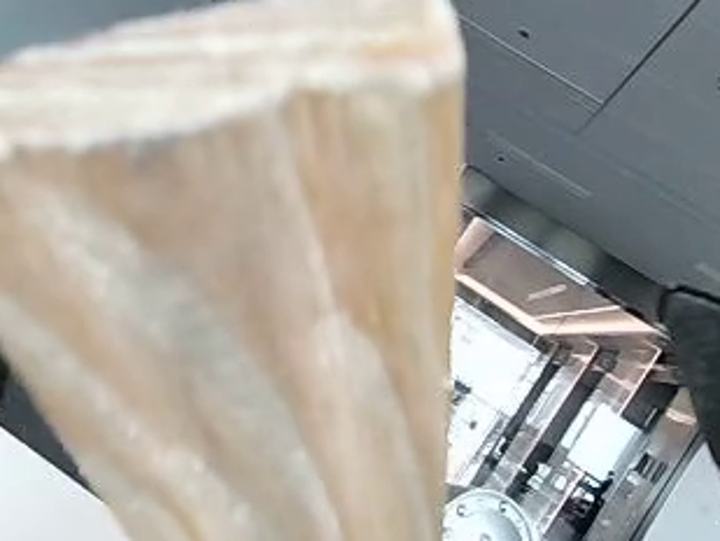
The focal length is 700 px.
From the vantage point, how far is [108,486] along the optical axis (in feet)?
0.266

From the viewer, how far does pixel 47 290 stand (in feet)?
0.219

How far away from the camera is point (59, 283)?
0.217 feet

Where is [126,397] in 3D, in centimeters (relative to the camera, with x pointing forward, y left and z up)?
(7.3, 2.4, -1.3)

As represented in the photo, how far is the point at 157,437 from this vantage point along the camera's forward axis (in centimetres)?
7.5

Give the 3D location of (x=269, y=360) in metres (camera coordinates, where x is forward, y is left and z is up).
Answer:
(0.068, 0.009, -0.009)

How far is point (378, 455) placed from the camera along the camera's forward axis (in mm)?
78

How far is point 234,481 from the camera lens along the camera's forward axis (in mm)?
78

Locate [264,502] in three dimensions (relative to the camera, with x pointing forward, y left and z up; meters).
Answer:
(0.079, 0.011, -0.026)

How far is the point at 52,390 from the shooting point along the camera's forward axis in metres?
0.074

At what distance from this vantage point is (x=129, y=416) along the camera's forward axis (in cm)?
7.5

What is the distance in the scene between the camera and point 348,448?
7.6cm
